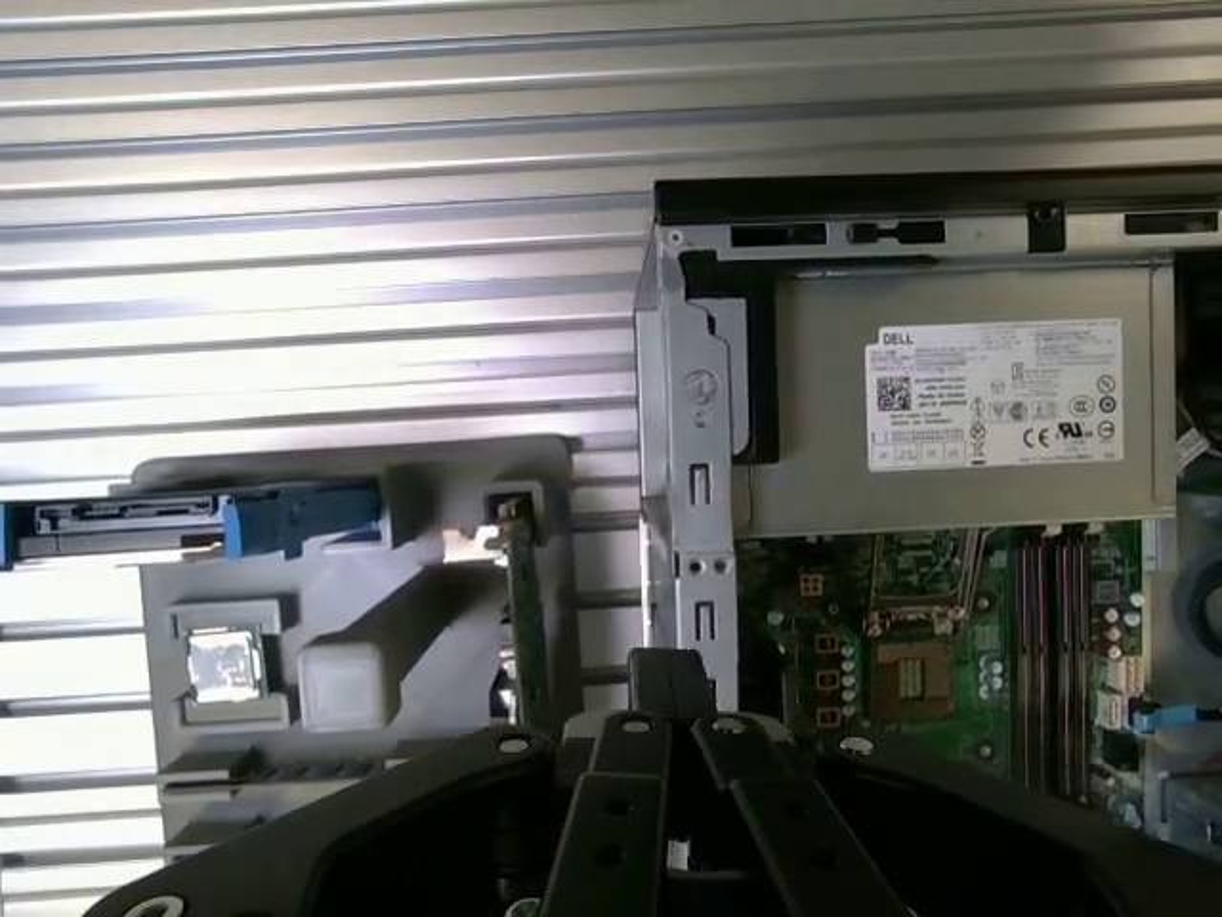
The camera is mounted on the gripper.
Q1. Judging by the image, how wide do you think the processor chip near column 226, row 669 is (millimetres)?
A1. 36

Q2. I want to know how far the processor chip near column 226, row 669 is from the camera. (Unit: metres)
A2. 0.364

